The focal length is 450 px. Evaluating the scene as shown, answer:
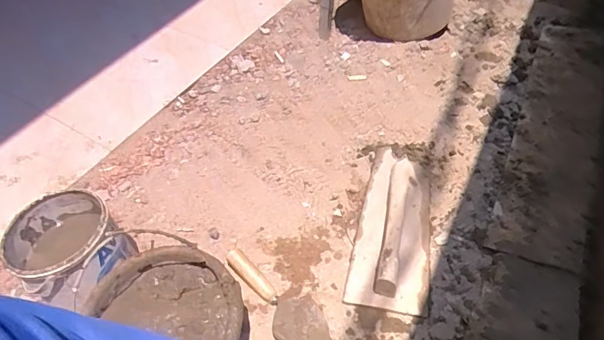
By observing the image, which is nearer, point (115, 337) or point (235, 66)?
point (115, 337)

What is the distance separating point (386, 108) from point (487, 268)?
18.91 inches

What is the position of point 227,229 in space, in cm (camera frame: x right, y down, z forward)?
(-15.8, 12.5, 94.9)

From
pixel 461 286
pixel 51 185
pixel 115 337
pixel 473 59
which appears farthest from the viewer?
pixel 473 59

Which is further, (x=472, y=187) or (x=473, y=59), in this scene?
(x=473, y=59)

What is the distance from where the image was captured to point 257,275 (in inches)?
33.49

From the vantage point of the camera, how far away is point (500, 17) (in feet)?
4.511

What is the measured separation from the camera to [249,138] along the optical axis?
1.125 m

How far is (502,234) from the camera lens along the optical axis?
2.993 feet

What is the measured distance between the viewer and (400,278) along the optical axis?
85.0cm

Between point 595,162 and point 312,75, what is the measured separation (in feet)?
2.282

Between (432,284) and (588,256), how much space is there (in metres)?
0.296

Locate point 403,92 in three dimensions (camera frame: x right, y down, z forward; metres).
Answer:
(0.267, -0.204, 1.210)

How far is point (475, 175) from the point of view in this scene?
1.029 meters

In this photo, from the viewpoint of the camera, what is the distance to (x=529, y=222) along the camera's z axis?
3.025ft

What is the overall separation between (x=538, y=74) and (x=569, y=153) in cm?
28.4

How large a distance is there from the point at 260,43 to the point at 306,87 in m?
0.279

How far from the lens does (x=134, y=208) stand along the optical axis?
996mm

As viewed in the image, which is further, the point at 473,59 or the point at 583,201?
the point at 473,59

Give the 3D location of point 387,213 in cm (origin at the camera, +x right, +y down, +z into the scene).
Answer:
(16.9, 8.6, 90.1)

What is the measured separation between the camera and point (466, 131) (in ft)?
3.650

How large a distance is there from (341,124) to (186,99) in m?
0.446

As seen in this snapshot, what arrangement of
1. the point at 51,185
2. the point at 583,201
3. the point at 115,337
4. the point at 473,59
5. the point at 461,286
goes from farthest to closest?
the point at 473,59, the point at 51,185, the point at 583,201, the point at 461,286, the point at 115,337
